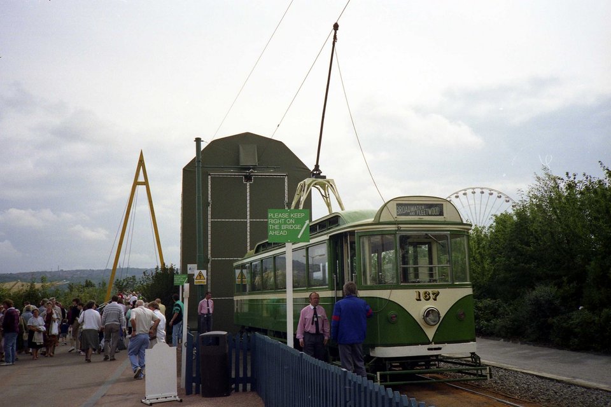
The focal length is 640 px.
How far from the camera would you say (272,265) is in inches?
684

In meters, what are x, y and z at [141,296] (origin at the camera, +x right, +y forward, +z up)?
(-8.26, 32.06, -4.70)

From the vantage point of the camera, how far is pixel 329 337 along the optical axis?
11250 millimetres

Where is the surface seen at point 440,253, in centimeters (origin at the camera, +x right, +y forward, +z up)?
(247, 1162, -91)

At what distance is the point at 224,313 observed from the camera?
1249 inches

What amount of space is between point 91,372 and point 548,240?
1395 centimetres

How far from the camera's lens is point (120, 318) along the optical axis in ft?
62.5

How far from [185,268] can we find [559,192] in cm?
1821

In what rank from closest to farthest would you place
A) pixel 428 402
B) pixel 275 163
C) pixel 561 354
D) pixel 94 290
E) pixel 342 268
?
pixel 428 402 < pixel 342 268 < pixel 561 354 < pixel 275 163 < pixel 94 290

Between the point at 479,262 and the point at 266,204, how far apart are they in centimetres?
1141

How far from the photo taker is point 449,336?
36.8 ft

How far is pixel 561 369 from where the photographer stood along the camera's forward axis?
44.7ft

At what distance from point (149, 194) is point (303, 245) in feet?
104

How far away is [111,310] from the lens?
61.4ft

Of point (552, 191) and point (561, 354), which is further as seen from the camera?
point (552, 191)

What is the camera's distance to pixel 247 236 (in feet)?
106

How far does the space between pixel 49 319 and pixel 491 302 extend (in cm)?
1560

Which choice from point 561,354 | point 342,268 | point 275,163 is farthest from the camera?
point 275,163

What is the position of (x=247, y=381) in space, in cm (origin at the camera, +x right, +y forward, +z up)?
(-112, 1223, -342)

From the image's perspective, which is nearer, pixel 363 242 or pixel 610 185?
pixel 363 242

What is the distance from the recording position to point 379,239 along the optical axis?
37.7 feet

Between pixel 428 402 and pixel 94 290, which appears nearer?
pixel 428 402

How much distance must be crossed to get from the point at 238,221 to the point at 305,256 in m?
18.7
